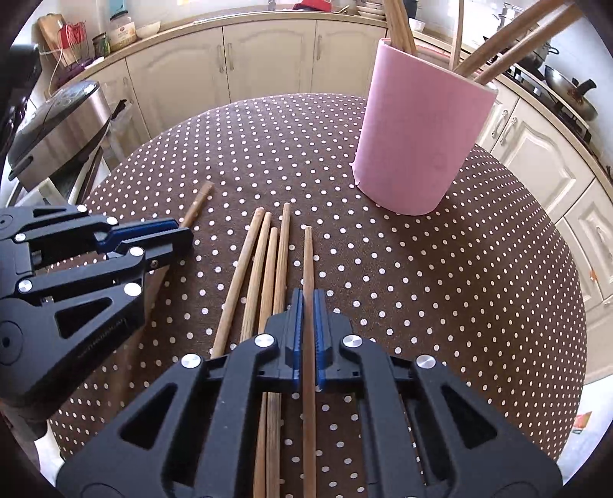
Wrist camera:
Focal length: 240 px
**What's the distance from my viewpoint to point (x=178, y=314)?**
It's 4.6 in away.

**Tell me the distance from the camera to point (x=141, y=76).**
24.8 in from the camera.

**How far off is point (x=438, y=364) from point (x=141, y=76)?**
About 46.1 in.

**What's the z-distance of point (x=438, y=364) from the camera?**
I'd say 2.5 in.

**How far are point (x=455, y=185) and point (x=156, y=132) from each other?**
Around 47.1 in.

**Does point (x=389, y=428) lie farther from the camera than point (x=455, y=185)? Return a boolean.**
False

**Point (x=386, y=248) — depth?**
It's 5.9 in away.

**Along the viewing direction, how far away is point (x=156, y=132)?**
It's 34.7 in away.

